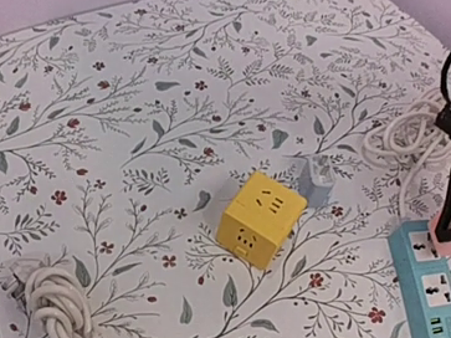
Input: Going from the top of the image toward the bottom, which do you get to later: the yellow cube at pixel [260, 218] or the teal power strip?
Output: The teal power strip.
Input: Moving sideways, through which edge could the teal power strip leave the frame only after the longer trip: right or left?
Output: Left.
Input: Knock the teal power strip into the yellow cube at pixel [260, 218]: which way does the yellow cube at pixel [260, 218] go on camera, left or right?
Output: Left.
